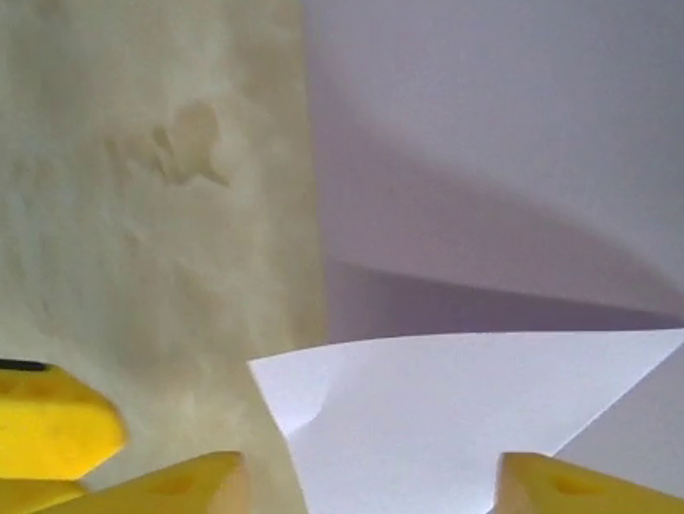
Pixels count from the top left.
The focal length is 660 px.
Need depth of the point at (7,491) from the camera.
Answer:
Roughly 6.7 in.
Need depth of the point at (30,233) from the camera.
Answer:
Roughly 12.8 in.
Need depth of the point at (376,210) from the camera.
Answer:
Roughly 6.5 in.
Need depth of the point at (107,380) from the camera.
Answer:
Roughly 11.5 in.
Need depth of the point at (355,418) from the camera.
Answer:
Roughly 7.1 in.
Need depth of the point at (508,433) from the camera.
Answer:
Roughly 5.9 in.
